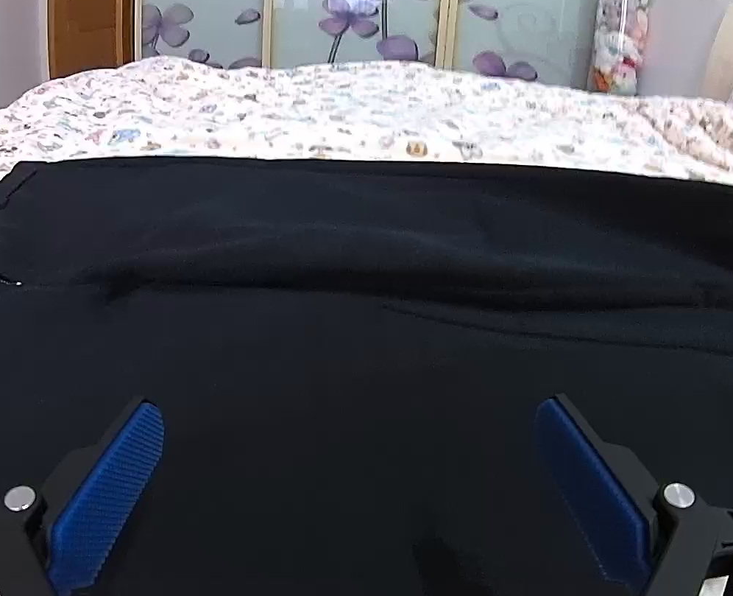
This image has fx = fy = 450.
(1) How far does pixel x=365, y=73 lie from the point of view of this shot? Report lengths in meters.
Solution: about 1.072 m
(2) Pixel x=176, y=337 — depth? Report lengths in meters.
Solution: about 0.201 m
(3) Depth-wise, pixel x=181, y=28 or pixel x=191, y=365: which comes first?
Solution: pixel x=191, y=365
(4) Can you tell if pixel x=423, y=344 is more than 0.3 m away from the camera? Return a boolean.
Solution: false
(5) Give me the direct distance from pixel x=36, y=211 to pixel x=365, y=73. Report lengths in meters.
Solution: about 0.962 m
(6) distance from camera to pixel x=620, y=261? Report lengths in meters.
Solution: about 0.296 m
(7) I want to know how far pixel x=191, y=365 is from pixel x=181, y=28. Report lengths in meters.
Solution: about 2.308 m
